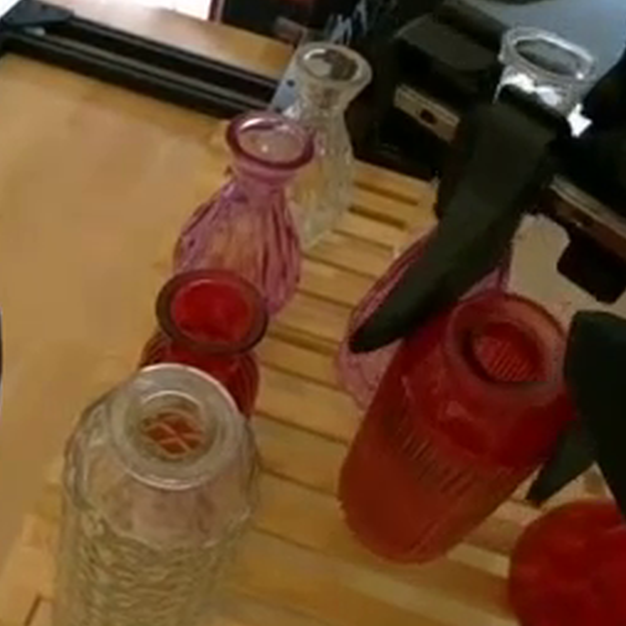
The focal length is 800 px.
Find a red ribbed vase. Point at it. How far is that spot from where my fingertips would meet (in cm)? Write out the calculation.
Where the fingertips would meet: pixel (281, 341), depth ≈ 11.0 cm
Red ribbed vase: pixel (449, 416), depth ≈ 22.6 cm
Ahead = object depth - fingertip depth = 22.6 - 11.0 = 11.6 cm
Right of the fingertips ≈ 5.8 cm
Down from the fingertips ≈ 4.2 cm
Straight-line distance = √(ahead² + right² + down²) = √(11.6² + 5.8² + 4.2²) = 13.6 cm
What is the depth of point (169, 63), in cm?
84.8
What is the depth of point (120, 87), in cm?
81.7
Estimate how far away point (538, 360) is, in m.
0.222
